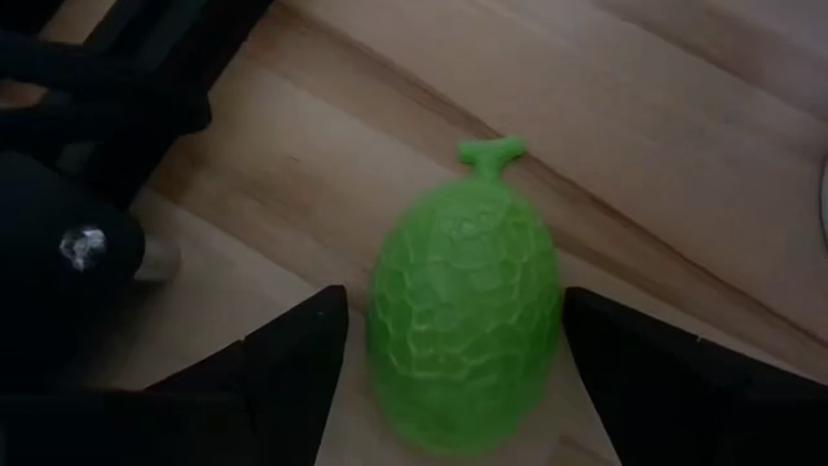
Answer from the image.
how far the green toy melon at <463, 312> from gripper fingers
I need it in cm. Answer: Something like 2.1 centimeters.
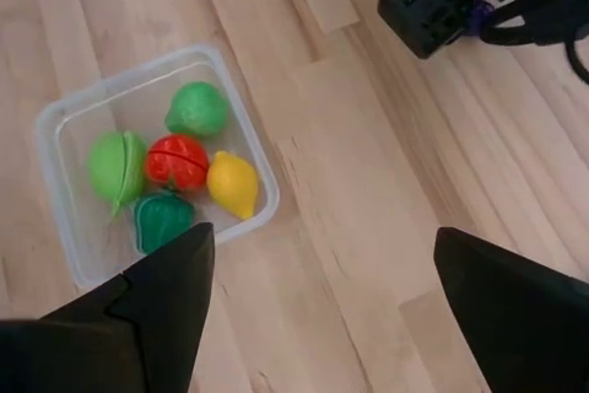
how far the yellow lemon at <233, 183> from gripper fingers
I need it in cm. Answer: Something like 23.3 centimeters.
